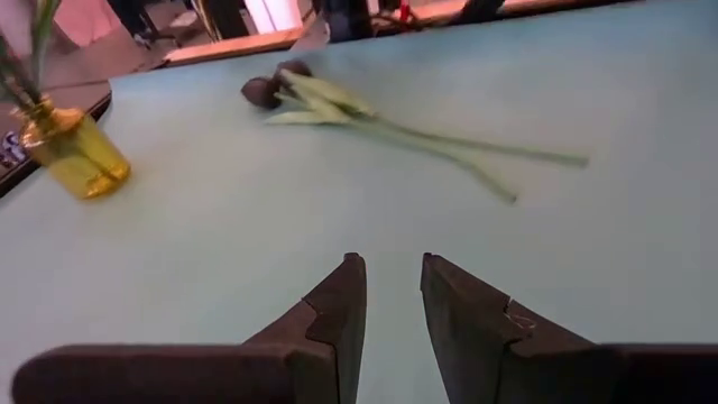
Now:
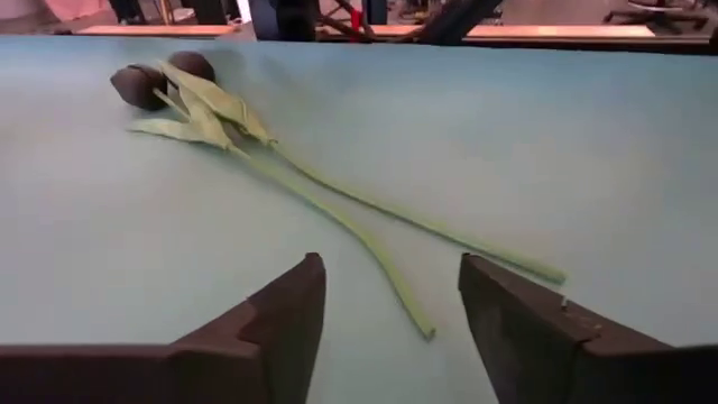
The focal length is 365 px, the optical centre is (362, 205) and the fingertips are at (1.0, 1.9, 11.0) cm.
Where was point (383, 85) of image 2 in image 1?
[440, 61]
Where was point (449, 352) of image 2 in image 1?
[527, 209]
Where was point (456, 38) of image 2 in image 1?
[490, 12]
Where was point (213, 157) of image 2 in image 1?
[336, 131]
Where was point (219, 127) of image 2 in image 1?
[337, 110]
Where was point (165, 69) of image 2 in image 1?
[288, 76]
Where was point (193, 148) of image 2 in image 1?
[319, 128]
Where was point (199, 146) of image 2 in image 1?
[323, 126]
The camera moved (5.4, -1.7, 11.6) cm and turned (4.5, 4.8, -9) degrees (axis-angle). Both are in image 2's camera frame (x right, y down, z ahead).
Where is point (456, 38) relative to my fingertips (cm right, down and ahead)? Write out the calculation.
In image 1: (490, 12)
Lens distortion: small
Corrected for the turn = (490, 12) rotated by (-4.5, -4.8, 9) degrees = (477, 70)
Disparity in y = 70 − 38 = 32 px
Pixels from centre = 70 − 205 = -135 px
Depth = (focal length × move down − pixels from centre × move ahead) ÷ disparity = (365 × (-1.7) − (-135) × 11.6) ÷ 32 = (-620.5 − (-1566)) ÷ 32 = 945.5 ÷ 32 = 29.5 cm
Right of the camera = (x − centre x) × depth ÷ focal length = (456 − 362) × 29.5 ÷ 365 = 7.6 cm
Down from the camera = (y − centre y) × depth ÷ focal length = (38 − 205) × 29.5 ÷ 365 = -13.5 cm
Offset = (right, down, depth) − fingertips = (7.6, -13.5, 29.5) − (1.0, 1.9, 11.0) = (6.6, -15.4, 18.5) cm
Between the fingers? no
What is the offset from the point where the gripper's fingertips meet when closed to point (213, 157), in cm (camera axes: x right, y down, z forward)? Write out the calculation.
In image 1: (336, 131)
Lens distortion: small
Corrected for the turn = (336, 131) rotated by (-4.5, -4.8, 9) degrees = (315, 154)
Disparity in x = 315 − 213 = 102 px
Pixels from centre = 315 − 362 = -47 px
Depth = (focal length × move right − pixels from centre × move ahead) ÷ disparity = (365 × 5.4 − (-47) × 11.6) ÷ 102 = (1971 − (-545.2)) ÷ 102 = 2516.2 ÷ 102 = 24.7 cm
Right of the camera = (x − centre x) × depth ÷ focal length = (213 − 362) × 24.7 ÷ 365 = -10.1 cm
Down from the camera = (y − centre y) × depth ÷ focal length = (157 − 205) × 24.7 ÷ 365 = -3.2 cm
Offset = (right, down, depth) − fingertips = (-10.1, -3.2, 24.7) − (1.0, 1.9, 11.0) = (-11.1, -5.1, 13.7) cm
Between the fingers? no
